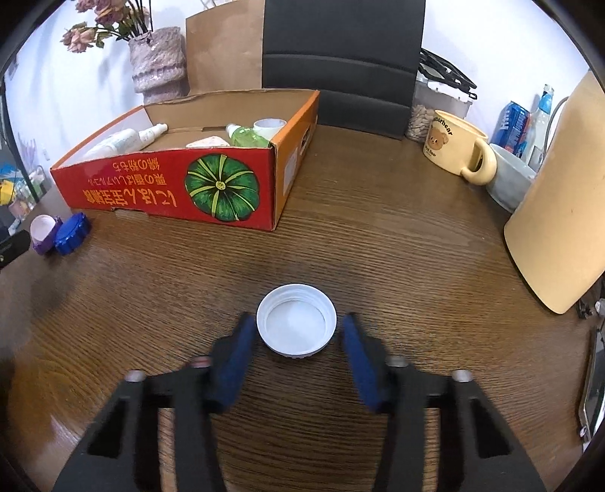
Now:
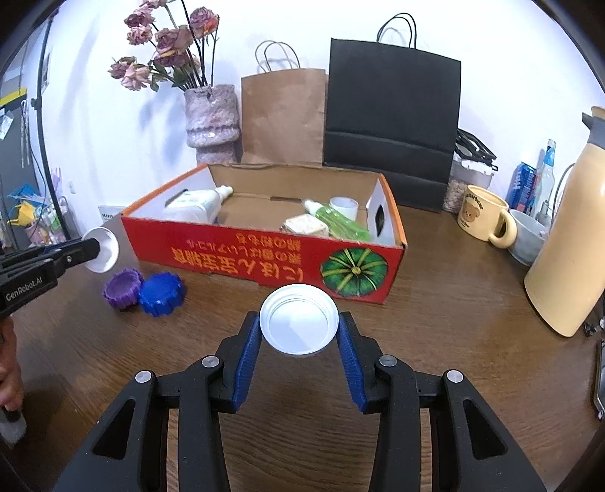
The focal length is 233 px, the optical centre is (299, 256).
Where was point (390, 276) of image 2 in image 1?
[265, 191]
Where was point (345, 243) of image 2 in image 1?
[196, 151]
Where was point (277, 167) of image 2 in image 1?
[207, 97]
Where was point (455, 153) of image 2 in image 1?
[419, 73]
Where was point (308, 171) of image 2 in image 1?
[236, 96]
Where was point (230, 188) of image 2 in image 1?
[164, 125]
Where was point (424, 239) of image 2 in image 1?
[369, 163]
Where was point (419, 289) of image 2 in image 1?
[336, 216]
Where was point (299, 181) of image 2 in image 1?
[228, 108]
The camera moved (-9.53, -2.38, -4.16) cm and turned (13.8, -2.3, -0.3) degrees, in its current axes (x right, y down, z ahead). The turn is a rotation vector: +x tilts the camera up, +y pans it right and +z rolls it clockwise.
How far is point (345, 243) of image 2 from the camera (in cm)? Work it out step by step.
Same point in image 1: (196, 151)
Lens distortion: too large to triangulate
Depth: about 18.1 cm
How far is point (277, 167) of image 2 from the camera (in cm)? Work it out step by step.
Same point in image 1: (207, 97)
Lens distortion: too large to triangulate
Depth: about 38.0 cm
